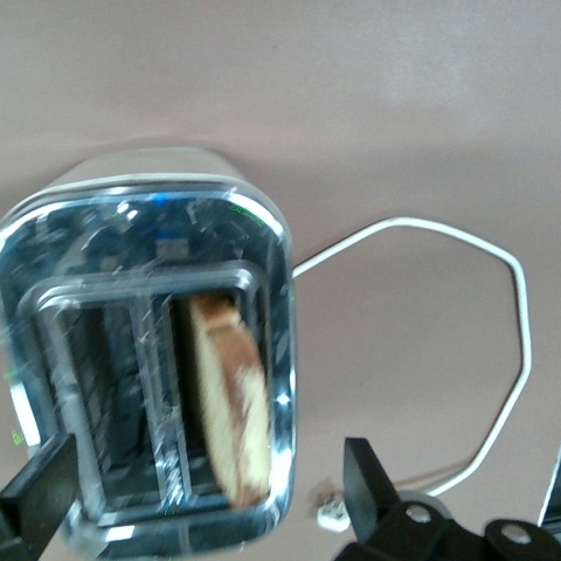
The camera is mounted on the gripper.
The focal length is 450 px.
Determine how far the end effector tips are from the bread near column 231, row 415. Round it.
4 cm, roughly.
